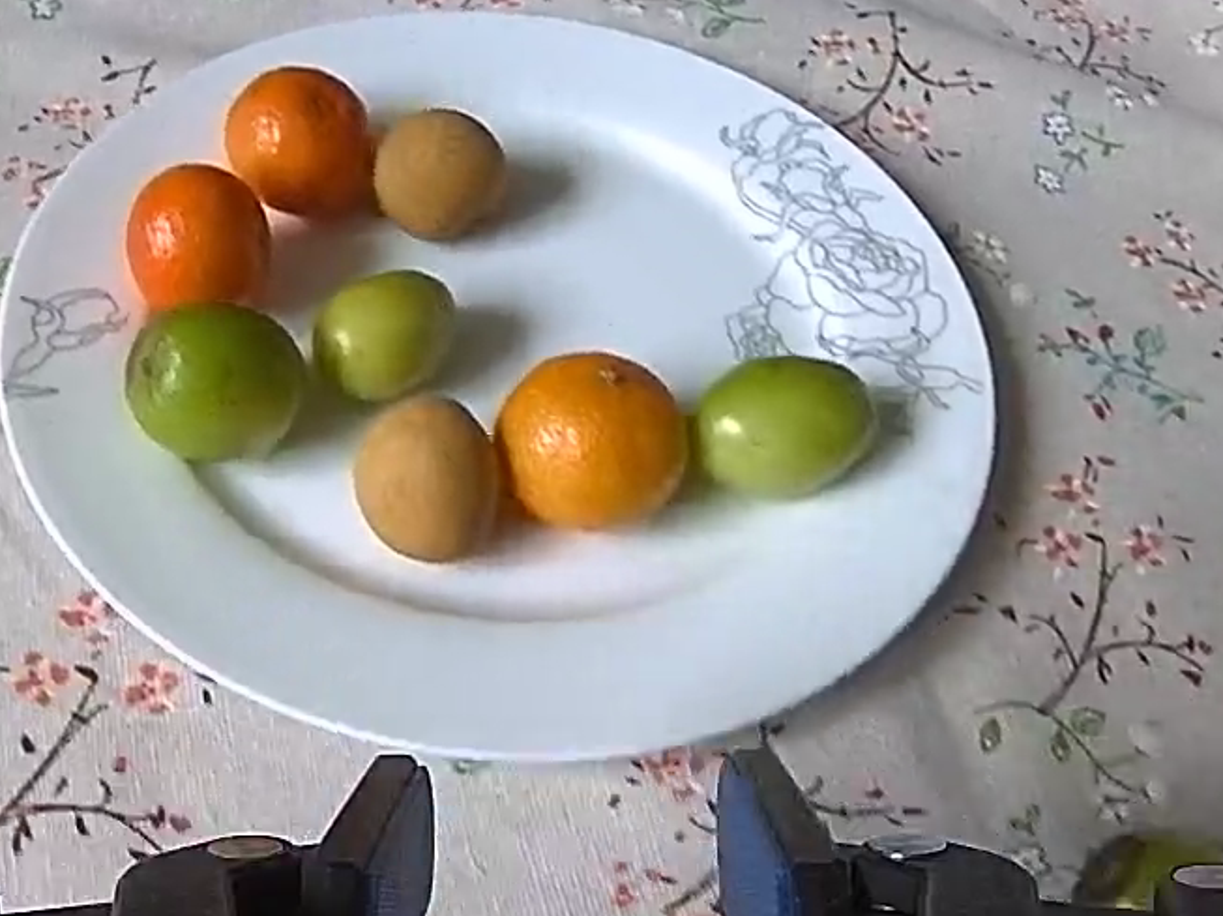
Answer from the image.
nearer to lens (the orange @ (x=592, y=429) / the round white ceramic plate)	orange
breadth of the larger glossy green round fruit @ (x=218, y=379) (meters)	0.03
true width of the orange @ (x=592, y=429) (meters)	0.03
